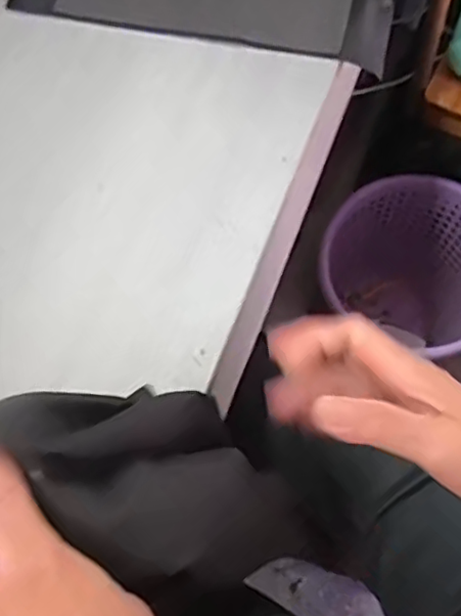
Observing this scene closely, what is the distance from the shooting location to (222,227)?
1.474ft

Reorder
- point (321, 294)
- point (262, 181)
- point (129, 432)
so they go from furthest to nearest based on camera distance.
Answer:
1. point (321, 294)
2. point (262, 181)
3. point (129, 432)

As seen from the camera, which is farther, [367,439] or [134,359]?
[134,359]

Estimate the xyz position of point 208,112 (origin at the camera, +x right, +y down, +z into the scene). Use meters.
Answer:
(-0.016, -0.140, 0.496)

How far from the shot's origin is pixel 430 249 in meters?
1.028

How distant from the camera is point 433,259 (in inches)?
40.83

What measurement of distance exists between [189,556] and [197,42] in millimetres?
385

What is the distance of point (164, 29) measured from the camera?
1.691ft

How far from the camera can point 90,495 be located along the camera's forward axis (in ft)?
0.857

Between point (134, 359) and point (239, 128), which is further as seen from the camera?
point (239, 128)

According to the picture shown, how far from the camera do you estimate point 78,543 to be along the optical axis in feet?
0.832

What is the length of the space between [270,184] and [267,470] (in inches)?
8.41

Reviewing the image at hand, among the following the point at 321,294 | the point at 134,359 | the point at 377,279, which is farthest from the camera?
the point at 377,279

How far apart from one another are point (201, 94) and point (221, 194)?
0.086m

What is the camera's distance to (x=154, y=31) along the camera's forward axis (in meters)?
0.516

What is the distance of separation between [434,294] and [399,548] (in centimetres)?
68.6

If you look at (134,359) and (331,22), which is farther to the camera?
(331,22)

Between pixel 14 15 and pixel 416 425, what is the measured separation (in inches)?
17.21

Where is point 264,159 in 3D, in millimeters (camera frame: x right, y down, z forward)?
(24, -102, 474)

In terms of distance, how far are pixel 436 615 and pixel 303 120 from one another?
1.203 ft

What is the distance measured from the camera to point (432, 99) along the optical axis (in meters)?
0.871

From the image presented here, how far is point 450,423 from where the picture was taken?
308 millimetres

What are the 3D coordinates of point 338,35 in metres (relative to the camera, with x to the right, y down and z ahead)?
(0.081, -0.198, 0.512)
